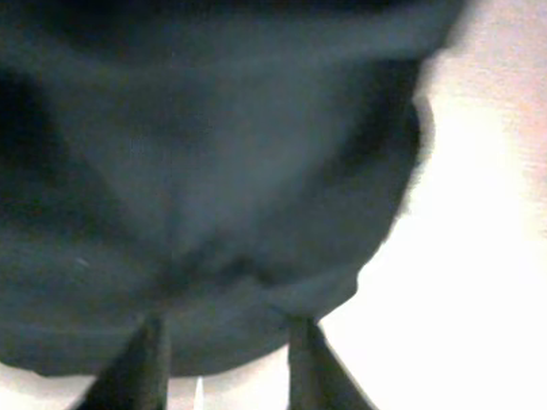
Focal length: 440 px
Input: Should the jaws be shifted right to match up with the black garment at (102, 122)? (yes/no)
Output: No
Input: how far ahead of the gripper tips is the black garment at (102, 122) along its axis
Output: 7.0 cm
